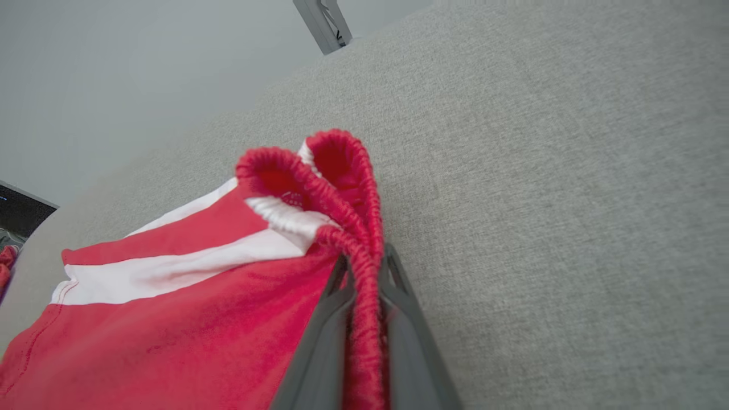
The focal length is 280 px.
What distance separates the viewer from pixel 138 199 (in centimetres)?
29.1

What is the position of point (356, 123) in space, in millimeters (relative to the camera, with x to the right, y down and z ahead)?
(-6, -73, 195)

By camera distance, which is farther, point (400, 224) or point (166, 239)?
point (166, 239)

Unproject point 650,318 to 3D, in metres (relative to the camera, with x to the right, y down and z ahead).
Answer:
(0.094, 0.030, 0.088)

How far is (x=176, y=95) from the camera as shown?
23.25 inches

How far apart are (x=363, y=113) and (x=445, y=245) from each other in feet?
0.396

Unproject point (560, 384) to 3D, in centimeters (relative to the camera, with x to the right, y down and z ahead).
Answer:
(6.5, 5.2, 9.0)

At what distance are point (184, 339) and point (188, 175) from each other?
0.591 feet

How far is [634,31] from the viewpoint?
143 mm

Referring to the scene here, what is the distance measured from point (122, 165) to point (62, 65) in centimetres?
34.9

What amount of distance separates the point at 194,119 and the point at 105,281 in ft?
1.853

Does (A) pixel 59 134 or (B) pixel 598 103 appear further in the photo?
(A) pixel 59 134

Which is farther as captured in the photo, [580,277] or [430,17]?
[430,17]

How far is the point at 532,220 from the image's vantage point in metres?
0.116

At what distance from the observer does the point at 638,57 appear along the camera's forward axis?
0.133m

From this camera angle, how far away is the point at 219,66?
1.804ft

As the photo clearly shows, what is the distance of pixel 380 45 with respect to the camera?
24.9cm

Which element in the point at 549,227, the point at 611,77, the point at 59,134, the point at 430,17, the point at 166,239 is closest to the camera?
the point at 549,227

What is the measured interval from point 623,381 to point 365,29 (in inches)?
24.18

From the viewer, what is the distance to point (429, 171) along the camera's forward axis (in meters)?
0.149

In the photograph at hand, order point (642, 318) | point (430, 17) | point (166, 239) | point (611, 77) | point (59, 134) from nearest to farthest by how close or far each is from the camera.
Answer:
point (642, 318) → point (611, 77) → point (166, 239) → point (430, 17) → point (59, 134)

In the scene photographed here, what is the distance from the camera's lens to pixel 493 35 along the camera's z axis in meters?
0.188

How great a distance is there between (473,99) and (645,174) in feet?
0.299
